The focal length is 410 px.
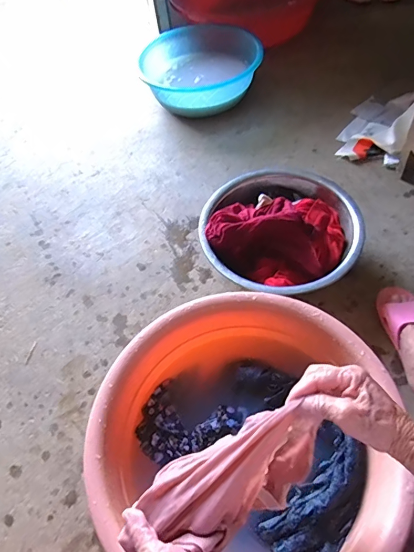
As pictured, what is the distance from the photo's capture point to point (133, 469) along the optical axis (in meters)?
0.621

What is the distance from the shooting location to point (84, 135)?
1283 millimetres

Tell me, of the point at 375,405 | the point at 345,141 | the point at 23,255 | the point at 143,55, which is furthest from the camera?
the point at 143,55

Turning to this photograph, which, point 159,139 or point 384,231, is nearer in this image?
point 384,231

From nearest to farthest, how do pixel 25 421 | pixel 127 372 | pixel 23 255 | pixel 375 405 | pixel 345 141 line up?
pixel 375 405 < pixel 127 372 < pixel 25 421 < pixel 23 255 < pixel 345 141

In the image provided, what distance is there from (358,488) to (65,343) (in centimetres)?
61.4

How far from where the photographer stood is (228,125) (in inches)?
50.06

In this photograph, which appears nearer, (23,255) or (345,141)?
(23,255)

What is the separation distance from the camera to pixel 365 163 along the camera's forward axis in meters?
1.103

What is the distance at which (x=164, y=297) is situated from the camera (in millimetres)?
912

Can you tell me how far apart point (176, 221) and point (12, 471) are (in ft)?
2.109

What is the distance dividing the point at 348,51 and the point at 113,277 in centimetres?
116.5

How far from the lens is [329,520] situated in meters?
0.563

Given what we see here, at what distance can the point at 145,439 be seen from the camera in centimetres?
65.5

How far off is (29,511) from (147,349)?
343 mm

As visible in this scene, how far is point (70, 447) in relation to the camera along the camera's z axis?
2.442ft

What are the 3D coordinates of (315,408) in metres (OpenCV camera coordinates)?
(0.108, 0.132, 0.403)

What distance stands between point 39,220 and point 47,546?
75.3 centimetres

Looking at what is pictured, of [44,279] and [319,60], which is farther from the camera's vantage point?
[319,60]

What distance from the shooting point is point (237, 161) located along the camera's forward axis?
114.7 cm

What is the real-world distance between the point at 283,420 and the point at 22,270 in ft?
2.628

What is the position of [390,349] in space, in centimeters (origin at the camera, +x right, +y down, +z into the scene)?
(35.7, 14.4, 79.2)

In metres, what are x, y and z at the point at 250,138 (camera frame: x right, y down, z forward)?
(0.128, -0.401, 1.186)
